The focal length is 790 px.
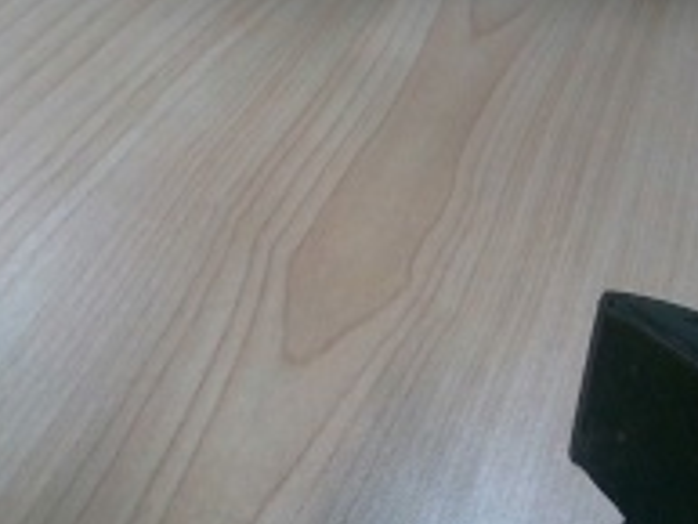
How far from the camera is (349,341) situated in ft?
0.49

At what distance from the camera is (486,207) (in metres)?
0.18

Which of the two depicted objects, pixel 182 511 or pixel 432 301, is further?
pixel 432 301

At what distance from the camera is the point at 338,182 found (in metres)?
0.17

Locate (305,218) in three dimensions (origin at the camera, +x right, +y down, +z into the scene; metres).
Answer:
(-0.010, -0.009, 0.165)

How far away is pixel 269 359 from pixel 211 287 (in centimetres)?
1.8

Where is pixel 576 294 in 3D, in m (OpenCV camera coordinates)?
(0.046, 0.007, 0.175)

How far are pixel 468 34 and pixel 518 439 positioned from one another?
0.12m

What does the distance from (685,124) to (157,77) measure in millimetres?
142

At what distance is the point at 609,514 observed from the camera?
0.14 meters

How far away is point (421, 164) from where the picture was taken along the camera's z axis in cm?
18.8

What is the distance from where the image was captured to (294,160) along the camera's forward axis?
0.577 ft

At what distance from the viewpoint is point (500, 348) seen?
0.16 metres

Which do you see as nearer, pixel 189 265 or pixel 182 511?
pixel 182 511

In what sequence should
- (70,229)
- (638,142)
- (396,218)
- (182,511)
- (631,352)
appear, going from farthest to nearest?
(638,142) → (396,218) → (70,229) → (182,511) → (631,352)

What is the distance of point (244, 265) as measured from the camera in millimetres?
152

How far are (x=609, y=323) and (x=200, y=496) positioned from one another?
64 mm

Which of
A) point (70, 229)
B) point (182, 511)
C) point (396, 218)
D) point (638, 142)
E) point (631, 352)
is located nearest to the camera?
point (631, 352)

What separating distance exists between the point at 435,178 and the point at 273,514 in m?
0.09

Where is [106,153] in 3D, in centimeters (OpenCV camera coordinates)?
(-5.1, -2.3, 16.0)

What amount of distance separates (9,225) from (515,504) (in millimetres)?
103

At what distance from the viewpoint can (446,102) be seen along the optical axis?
8.10 inches

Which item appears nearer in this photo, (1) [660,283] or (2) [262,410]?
(2) [262,410]
